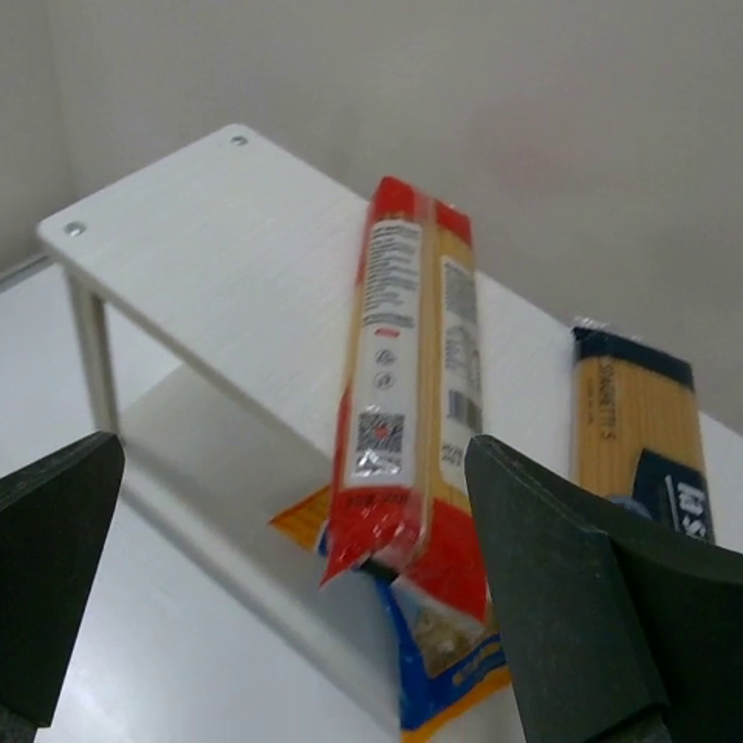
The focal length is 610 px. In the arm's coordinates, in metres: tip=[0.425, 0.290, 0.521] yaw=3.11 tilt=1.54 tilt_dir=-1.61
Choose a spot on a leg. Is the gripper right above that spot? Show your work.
Leg: pixel (93, 321)
Going straight down, the gripper lands at: (242, 619)
Error right in the picture ≈ -0.122 m
Error up in the picture ≈ 0.228 m
Picture right, in the arm's axes = (cos(yaw), sin(yaw)) = (cos(3.11), sin(3.11)) = (-1.000, 0.032)
Picture up, in the arm's axes = (-sin(yaw), cos(yaw)) = (-0.032, -1.000)
Move = error right × picture right + error up × picture up = -0.122 × (-1.000, 0.032) + 0.228 × (-0.032, -1.000) = (0.115, -0.232) m
Target = tip + move = (0.425, 0.290) + (0.115, -0.232) = (0.540, 0.058) m
Length of the move = √(0.115² + (-0.232)²) = 0.259 m
Lined up (within 0.02 m)? 0.259 ≥ 0.02, so no
